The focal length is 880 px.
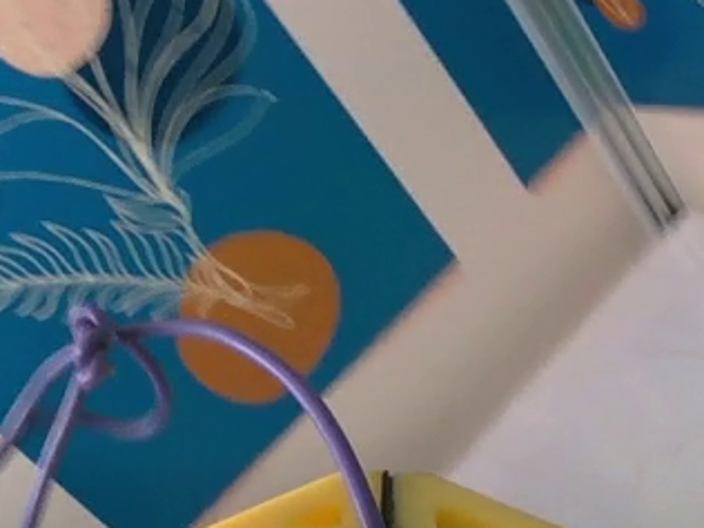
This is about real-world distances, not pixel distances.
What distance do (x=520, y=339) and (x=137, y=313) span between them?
1.366ft

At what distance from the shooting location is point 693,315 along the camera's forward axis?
829 millimetres

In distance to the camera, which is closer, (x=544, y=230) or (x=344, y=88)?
(x=344, y=88)

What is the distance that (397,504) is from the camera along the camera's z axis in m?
0.084

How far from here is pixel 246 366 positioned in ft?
2.710

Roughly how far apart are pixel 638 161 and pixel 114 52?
1.866ft

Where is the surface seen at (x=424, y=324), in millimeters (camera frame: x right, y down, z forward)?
(75, 60, 901)

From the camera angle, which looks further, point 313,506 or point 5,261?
point 5,261

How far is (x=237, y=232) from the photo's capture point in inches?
31.48

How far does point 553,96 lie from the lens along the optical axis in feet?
3.015

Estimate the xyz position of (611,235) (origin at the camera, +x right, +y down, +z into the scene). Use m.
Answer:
(0.297, -0.034, 0.992)

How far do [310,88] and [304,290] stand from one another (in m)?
0.191

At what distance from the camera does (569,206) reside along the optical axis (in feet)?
3.135

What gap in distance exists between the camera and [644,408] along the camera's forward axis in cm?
78.3

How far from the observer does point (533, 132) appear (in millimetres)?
916

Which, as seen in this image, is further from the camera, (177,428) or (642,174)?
(642,174)

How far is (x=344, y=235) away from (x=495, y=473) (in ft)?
0.876

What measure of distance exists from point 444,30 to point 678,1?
0.728ft

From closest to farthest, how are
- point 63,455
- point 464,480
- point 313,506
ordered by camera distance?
1. point 313,506
2. point 63,455
3. point 464,480

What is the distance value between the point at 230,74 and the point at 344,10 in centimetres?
12.5

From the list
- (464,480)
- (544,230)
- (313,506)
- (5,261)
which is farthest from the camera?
(544,230)

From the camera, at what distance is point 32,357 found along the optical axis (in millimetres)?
746

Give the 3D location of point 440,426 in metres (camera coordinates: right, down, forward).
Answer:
(0.093, 0.170, 0.933)
